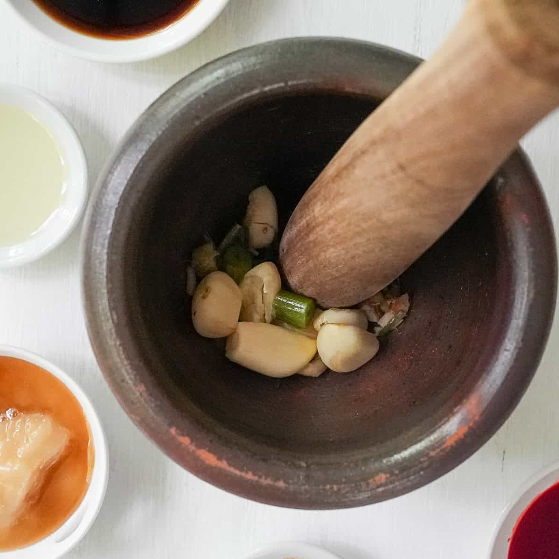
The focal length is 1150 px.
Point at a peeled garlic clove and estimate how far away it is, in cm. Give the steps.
Location: (269, 349)
Edges: (227, 342), (314, 356)
Span in the image = √((314 - 227)² + (356 - 342)²) = 88 px
Real span ≈ 2.9 cm
Depth = focal length × real span / span in the image = 1150 × 2.9 / 88 = 37.9 cm
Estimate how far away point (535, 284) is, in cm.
33.7
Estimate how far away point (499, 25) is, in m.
0.265
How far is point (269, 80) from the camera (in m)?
0.334
